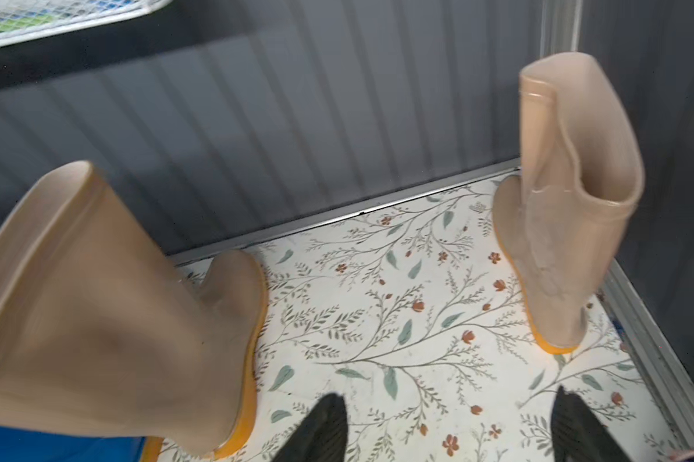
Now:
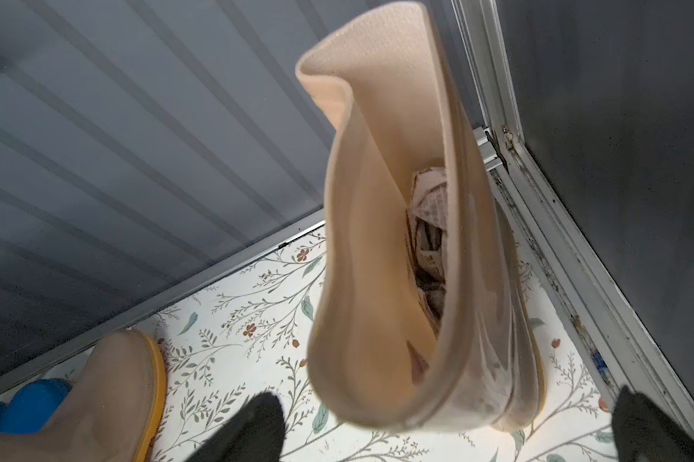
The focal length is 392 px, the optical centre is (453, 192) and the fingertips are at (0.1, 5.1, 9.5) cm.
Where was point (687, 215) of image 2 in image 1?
[692, 235]
